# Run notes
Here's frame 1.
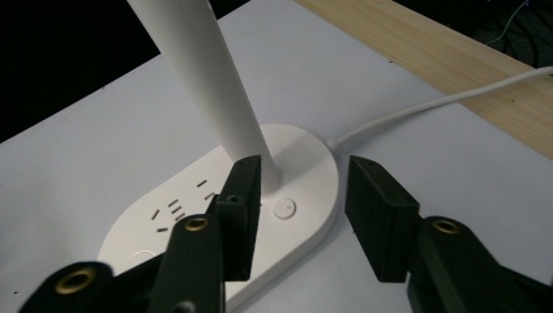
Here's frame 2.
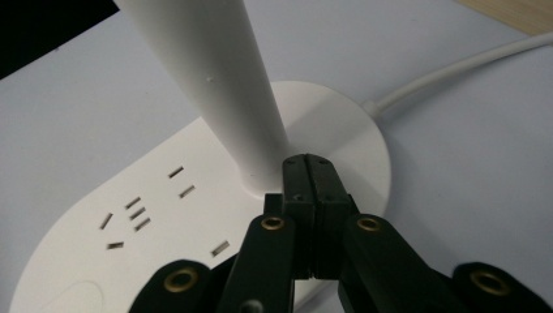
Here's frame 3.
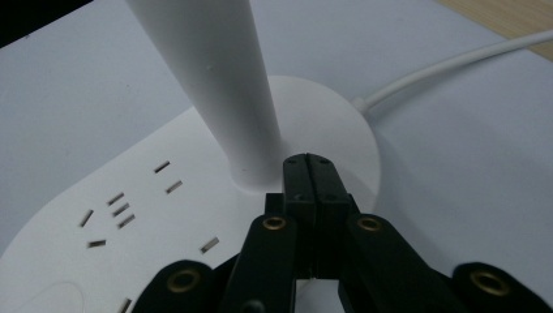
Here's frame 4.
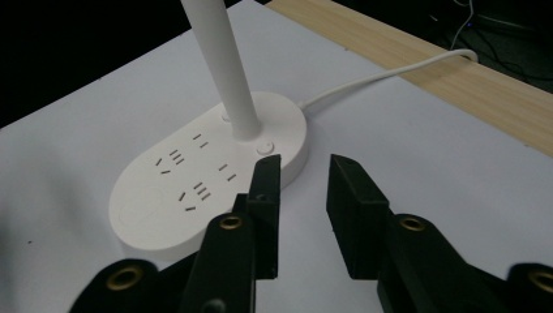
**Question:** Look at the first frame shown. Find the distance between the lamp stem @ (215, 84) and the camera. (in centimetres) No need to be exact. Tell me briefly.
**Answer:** The lamp stem @ (215, 84) is at a depth of 11 centimetres.

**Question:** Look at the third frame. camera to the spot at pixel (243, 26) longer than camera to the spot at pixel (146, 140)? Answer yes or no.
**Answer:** no

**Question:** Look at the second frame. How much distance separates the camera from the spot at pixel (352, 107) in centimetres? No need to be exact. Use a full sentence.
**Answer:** The estimated depth of the spot at pixel (352, 107) from the camera is 13 centimetres.

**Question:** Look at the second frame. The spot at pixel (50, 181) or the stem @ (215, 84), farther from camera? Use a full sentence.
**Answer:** From the camera's viewpoint, the farther of the spot at pixel (50, 181) and the stem @ (215, 84) is the spot at pixel (50, 181).

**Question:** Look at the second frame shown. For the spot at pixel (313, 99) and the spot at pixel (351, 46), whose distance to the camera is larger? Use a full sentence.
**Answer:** Of the spot at pixel (313, 99) and the spot at pixel (351, 46), the more distant from the viewpoint is the spot at pixel (351, 46).

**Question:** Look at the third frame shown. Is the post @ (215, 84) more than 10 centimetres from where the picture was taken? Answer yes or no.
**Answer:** no

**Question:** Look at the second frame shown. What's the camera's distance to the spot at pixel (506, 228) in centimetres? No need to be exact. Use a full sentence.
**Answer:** As far as I can tell, the spot at pixel (506, 228) is 12 centimetres from the camera.

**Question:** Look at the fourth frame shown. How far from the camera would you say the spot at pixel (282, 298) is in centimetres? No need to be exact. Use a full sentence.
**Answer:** As far as I can tell, the spot at pixel (282, 298) is 20 centimetres from the camera.

